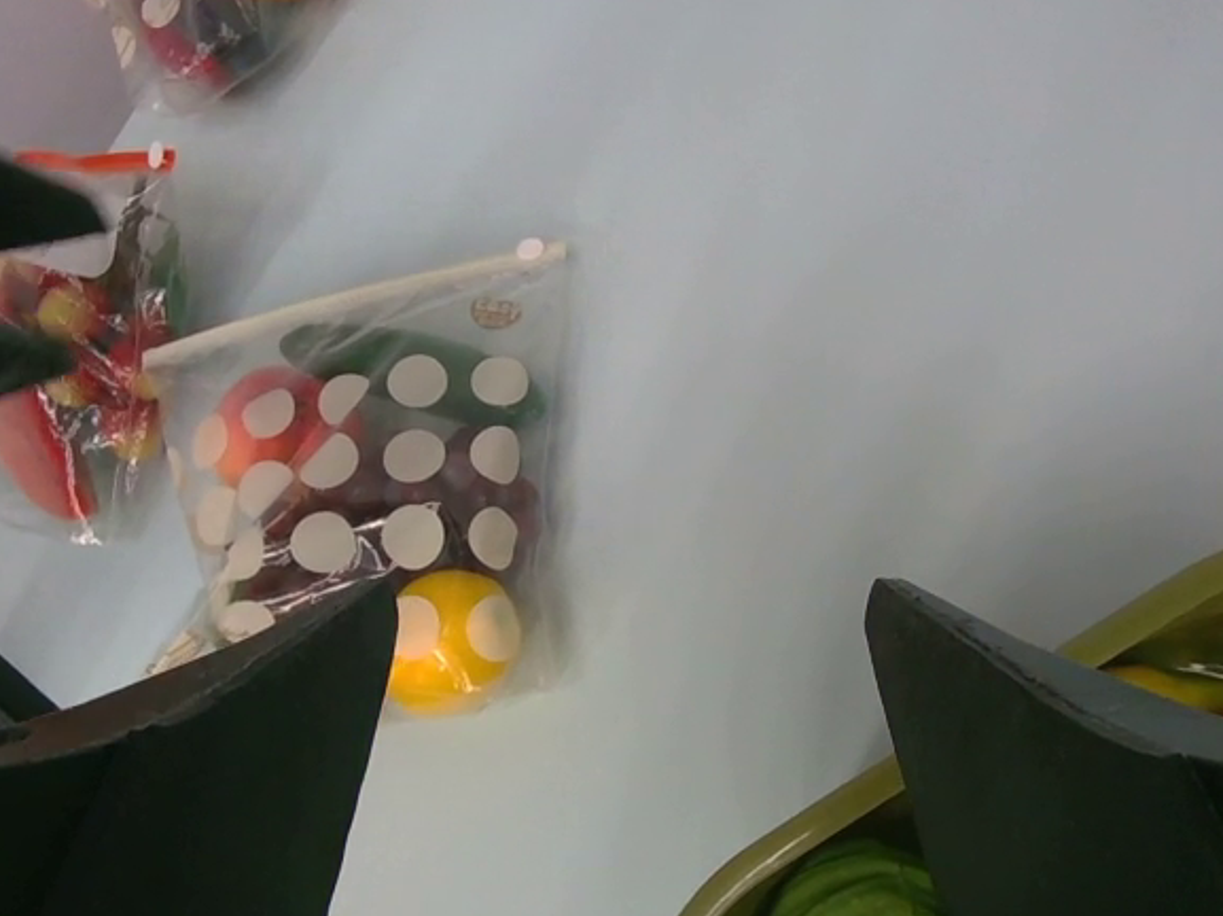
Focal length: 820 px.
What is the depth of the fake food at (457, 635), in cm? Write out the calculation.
True span ≈ 6.8 cm
Endpoints: (449, 711), (465, 572)
Span in pixels = √((465 − 449)² + (711 − 572)²) = 140 px
Distance = focal length × true span ÷ span in pixels = 820 × 6.8 ÷ 140 = 39.8 cm
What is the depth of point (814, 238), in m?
0.47
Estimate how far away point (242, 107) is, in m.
0.61
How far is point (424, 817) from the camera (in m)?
0.44
